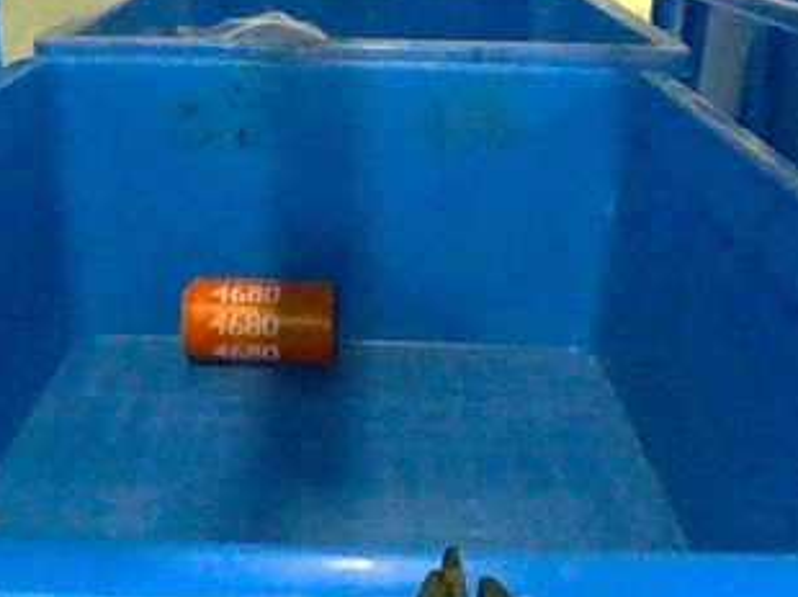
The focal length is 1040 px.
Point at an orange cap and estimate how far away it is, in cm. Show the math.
Location: (238, 320)
Edges: (184, 321), (333, 321)
Size in the image = 333 - 184 = 149 px
Actual size ≈ 7.9 cm
Distance = focal length * actual size / size in the image = 1040 * 7.9 / 149 = 55.1 cm
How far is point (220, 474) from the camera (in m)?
0.473
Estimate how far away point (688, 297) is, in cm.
43.2
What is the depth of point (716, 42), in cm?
81.3
